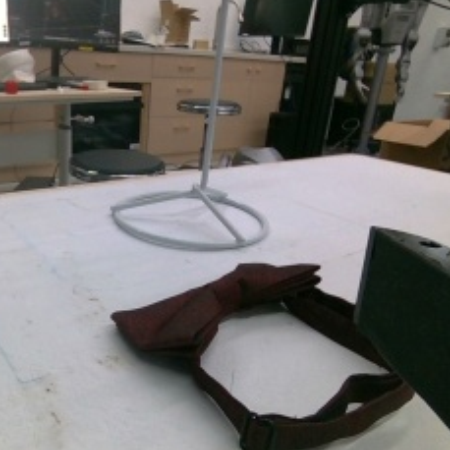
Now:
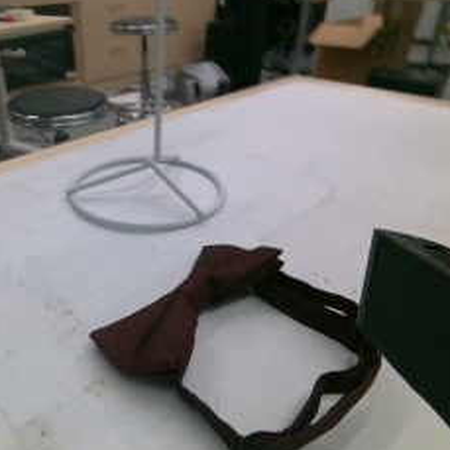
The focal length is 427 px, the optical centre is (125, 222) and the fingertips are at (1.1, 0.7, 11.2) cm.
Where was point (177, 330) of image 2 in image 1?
[199, 314]
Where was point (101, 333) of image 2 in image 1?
[123, 314]
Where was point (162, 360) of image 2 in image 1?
[180, 336]
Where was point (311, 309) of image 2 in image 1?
[345, 327]
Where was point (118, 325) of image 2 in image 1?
[142, 310]
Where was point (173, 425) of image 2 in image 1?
[183, 406]
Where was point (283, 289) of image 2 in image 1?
[317, 304]
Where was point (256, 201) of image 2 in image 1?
[300, 239]
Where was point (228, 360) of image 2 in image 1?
[251, 361]
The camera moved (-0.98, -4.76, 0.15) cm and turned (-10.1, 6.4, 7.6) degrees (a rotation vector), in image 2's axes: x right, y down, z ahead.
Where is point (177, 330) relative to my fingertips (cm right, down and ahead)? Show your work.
Match in image 1: (199, 314)
Lens distortion: small
Corrected for the turn = (199, 314) rotated by (10.1, -6.4, -7.6) degrees = (156, 230)
Parallax in y = 230 − 330 = -100 px
Pixels from centre = 230 − 222 = 8 px
Depth = (focal length × move down − pixels from centre × move ahead) ÷ parallax = (427 × (-4.76) − 8 × 0.15) ÷ (-100) = (-2032.52 − 1.2) ÷ (-100) = -2033.72 ÷ (-100) = 20.3 cm
Right of the camera = (x − centre x) × depth ÷ focal length = (177 − 125) × 20.3 ÷ 427 = 2.5 cm
Down from the camera = (y − centre y) × depth ÷ focal length = (330 − 222) × 20.3 ÷ 427 = 5.1 cm
From the fingertips = (right, down, depth) − fingertips = (2.5, 5.1, 20.3) − (1.1, 0.7, 11.2) = (1.4, 4.4, 9.1) cm
Between the fingers? no
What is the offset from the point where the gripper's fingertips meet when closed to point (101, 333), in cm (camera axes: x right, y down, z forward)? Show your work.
Match in image 1: (123, 314)
Lens distortion: small
Corrected for the turn = (123, 314) rotated by (10.1, -6.4, -7.6) degrees = (83, 240)
Parallax in y = 240 − 333 = -93 px
Pixels from centre = 240 − 222 = 18 px
Depth = (focal length × move down − pixels from centre × move ahead) ÷ parallax = (427 × (-4.76) − 18 × 0.15) ÷ (-93) = (-2032.52 − 2.7) ÷ (-93) = -2035.22 ÷ (-93) = 21.9 cm
Right of the camera = (x − centre x) × depth ÷ focal length = (101 − 125) × 21.9 ÷ 427 = -1.2 cm
Down from the camera = (y − centre y) × depth ÷ focal length = (333 − 222) × 21.9 ÷ 427 = 5.7 cm
From the fingertips = (right, down, depth) − fingertips = (-1.2, 5.7, 21.9) − (1.1, 0.7, 11.2) = (-2.3, 5.0, 10.7) cm
Between the fingers? no
